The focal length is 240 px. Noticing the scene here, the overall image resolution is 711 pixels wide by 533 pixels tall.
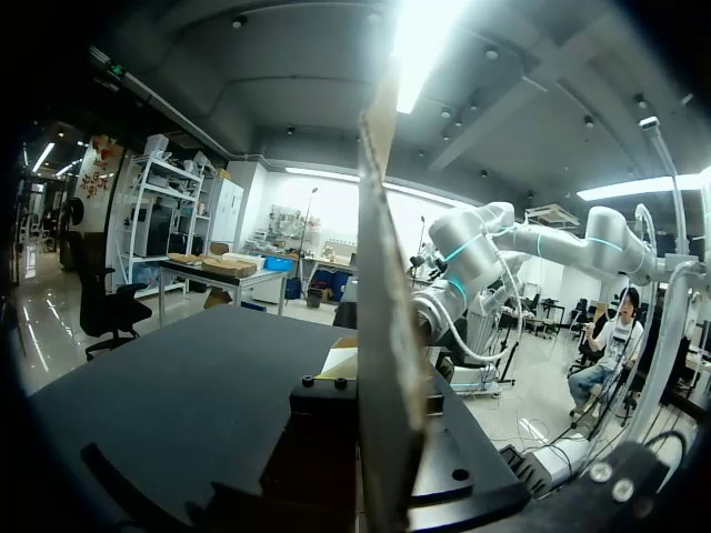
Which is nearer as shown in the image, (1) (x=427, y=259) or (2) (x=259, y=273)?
(2) (x=259, y=273)

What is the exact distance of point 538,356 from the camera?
2.697m

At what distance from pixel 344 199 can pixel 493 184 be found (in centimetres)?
338.9

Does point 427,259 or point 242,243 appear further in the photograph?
point 242,243

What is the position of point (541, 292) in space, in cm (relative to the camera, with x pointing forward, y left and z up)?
(440.9, -418.4, -43.4)

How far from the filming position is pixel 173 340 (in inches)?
14.78

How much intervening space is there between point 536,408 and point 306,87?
4724mm

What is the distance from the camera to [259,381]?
0.356 m

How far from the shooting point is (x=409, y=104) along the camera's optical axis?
1.726 metres

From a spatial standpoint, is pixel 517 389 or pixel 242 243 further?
pixel 242 243

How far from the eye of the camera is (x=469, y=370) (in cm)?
153.1

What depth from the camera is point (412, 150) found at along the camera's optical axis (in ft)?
13.633

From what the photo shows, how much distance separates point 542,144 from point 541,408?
145.11 inches

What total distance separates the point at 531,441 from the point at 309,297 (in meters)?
3.517

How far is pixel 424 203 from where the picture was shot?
16.334 ft

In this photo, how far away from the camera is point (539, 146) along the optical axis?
2.570 m

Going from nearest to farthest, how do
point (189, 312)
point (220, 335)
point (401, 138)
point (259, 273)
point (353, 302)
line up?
point (220, 335)
point (353, 302)
point (259, 273)
point (189, 312)
point (401, 138)

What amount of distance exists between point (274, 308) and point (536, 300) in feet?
17.091

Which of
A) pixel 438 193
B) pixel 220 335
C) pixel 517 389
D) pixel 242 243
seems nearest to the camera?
pixel 220 335

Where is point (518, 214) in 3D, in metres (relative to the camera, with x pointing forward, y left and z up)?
(4.584, -3.629, 1.420)

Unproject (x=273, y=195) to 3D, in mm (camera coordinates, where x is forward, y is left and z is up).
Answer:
(4606, 2000, 1708)

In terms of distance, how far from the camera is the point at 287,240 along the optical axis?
466.1cm

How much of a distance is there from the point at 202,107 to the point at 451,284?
370.8 cm
